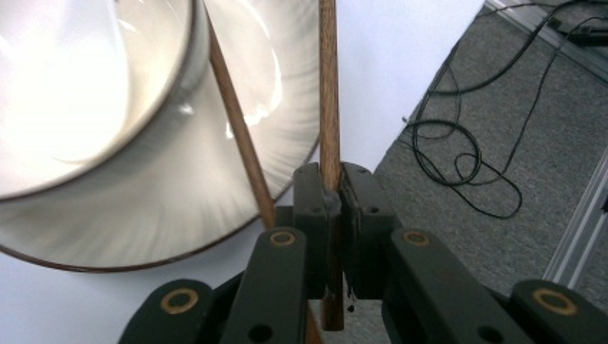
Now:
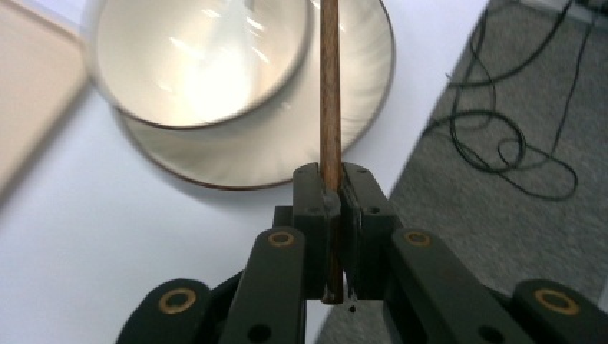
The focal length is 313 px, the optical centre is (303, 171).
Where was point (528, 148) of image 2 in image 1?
[483, 164]
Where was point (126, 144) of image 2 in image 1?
out of view
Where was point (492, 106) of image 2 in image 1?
[456, 118]
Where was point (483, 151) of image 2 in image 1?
[441, 162]
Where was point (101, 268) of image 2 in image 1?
out of view
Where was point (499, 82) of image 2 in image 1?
[466, 94]
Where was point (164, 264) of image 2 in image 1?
out of view
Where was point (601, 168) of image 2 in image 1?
[544, 191]
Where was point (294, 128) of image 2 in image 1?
[190, 168]
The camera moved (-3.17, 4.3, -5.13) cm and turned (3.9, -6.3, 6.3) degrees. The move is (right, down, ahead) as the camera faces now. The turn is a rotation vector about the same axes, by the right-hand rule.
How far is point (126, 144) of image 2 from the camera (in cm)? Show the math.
Same point in image 1: out of view, so can't triangulate
Depth by eye ≈ 22.2 cm
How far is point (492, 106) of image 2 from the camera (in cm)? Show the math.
Same point in image 1: (456, 118)
Lens distortion: small
Corrected for the turn = (456, 118) rotated by (-3.9, 6.3, -6.3) degrees = (493, 118)
Parallax in y = 118 - 106 = 12 px
Pixels from centre = 118 - 171 = -53 px
Depth = (focal length · move down - pixels from centre · move ahead) / parallax = (313 · 4.3 - (-53) · (-5.13)) / 12 = (1345.9 - 271.89) / 12 = 1074.01 / 12 = 89.5 cm
